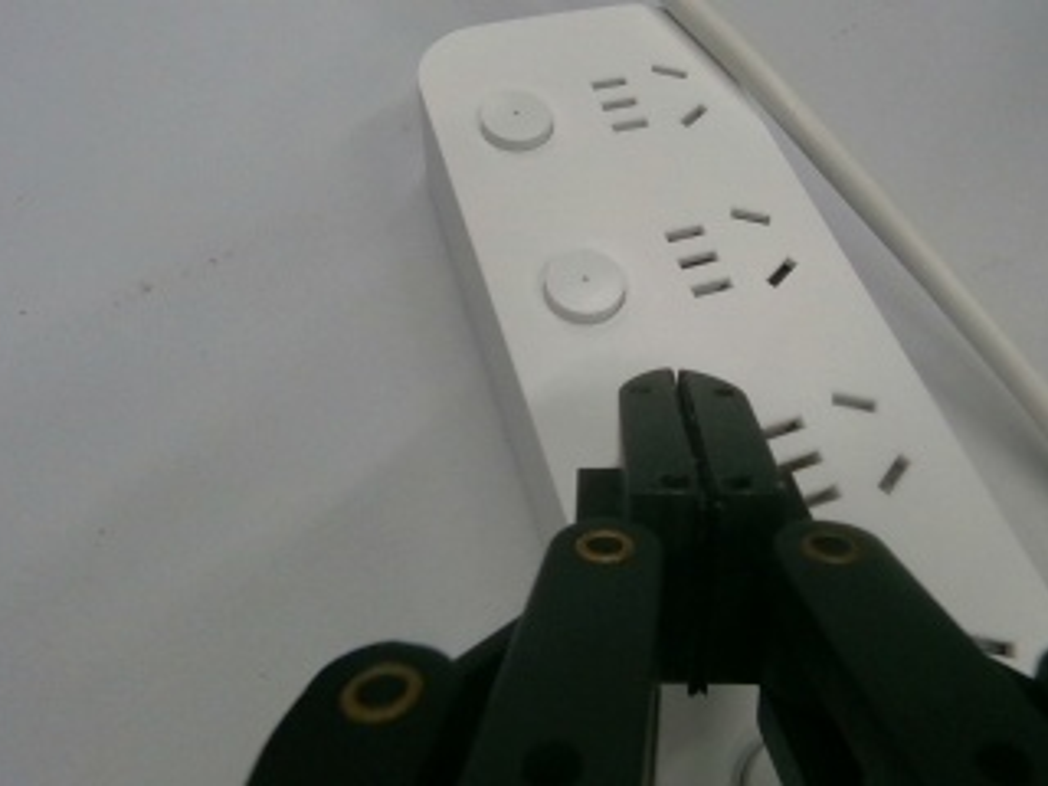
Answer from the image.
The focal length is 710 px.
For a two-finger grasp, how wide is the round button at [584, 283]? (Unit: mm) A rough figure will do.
14 mm
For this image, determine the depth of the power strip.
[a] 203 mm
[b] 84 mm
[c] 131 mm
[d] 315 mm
[c] 131 mm
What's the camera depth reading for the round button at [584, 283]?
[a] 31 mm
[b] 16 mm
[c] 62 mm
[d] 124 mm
[d] 124 mm
